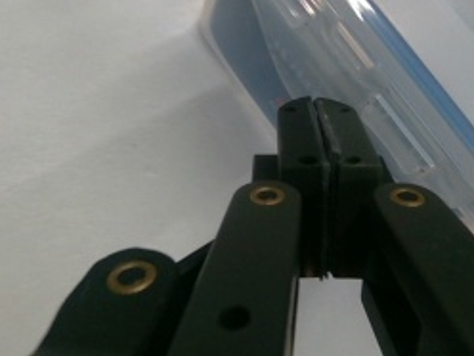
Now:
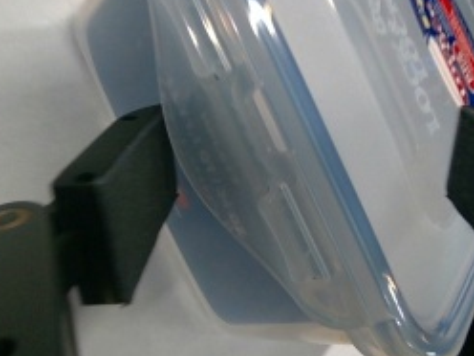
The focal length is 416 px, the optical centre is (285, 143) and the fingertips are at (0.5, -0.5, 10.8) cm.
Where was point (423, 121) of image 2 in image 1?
out of view
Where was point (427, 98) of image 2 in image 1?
out of view
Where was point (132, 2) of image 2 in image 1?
out of view
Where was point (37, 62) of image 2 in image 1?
[182, 61]
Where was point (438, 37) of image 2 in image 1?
out of view
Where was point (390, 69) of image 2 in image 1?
out of view
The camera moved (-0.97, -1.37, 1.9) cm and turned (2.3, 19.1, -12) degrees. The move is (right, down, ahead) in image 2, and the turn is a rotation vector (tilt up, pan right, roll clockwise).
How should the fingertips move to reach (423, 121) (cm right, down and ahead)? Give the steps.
Same point in image 1: out of view, so can't triangulate
Estimated depth ≈ 11.2 cm
Right of the camera = (x − centre x) × depth ÷ focal length = (423 − 285) × 11.2 ÷ 416 = 3.7 cm
Down from the camera = (y − centre y) × depth ÷ focal length = (121 − 143) × 11.2 ÷ 416 = -0.6 cm
Offset = (right, down, depth) − fingertips = (3.7, -0.6, 11.2) − (0.5, -0.5, 10.8) = (3.2, -0.1, 0.4) cm
If I closed now, would that point be between the fingertips? maybe
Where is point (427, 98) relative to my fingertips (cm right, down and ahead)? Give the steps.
Same point in image 1: out of view, so can't triangulate
Estimated depth ≈ 11.8 cm
Right of the camera = (x − centre x) × depth ÷ focal length = (427 − 285) × 11.8 ÷ 416 = 4.0 cm
Down from the camera = (y − centre y) × depth ÷ focal length = (98 − 143) × 11.8 ÷ 416 = -1.3 cm
Offset = (right, down, depth) − fingertips = (4.0, -1.3, 11.8) − (0.5, -0.5, 10.8) = (3.5, -0.8, 1.0) cm
If I closed now, would that point be between the fingertips? maybe
